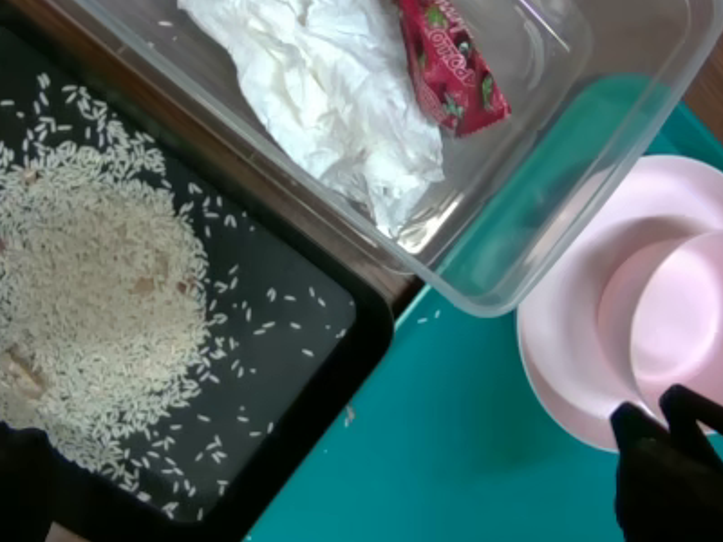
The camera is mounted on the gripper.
Query: the camera and the spot at (147, 335) more than 7 inches apart?
(A) No
(B) Yes
Result: B
Query: Based on this photo, what's the distance between the spot at (449, 412) and the spot at (573, 136)?
(A) 7.0 inches
(B) 13.4 inches
Result: A
Query: Depth of the spot at (573, 136) from the viewer?
(A) 12.7 inches
(B) 8.1 inches
(C) 5.2 inches
(D) 19.8 inches
Result: A
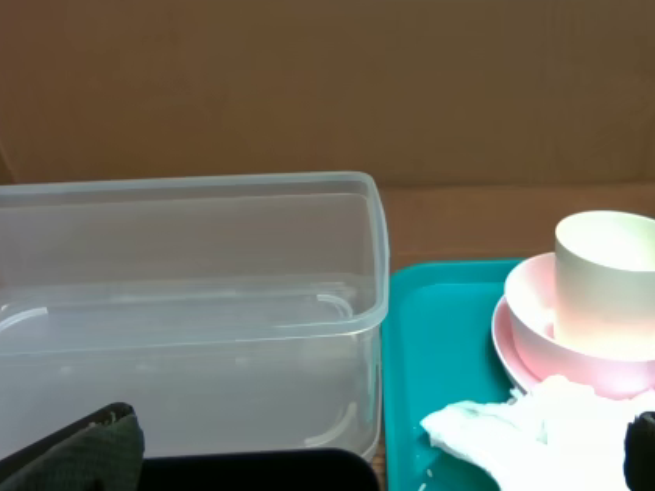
Query: the camera and the spot at (240, 410) more than 26 inches apart?
(A) No
(B) Yes
Result: A
Query: Based on this photo, what's the distance between the spot at (242, 289) and the spot at (14, 169)?
(A) 57.7 inches
(B) 30.3 inches
(C) 109.9 inches
(D) 15.9 inches
Result: D
Query: Depth of the spot at (60, 215) from the viewer?
(A) 16.0 inches
(B) 25.2 inches
(C) 10.1 inches
(D) 39.9 inches
Result: A
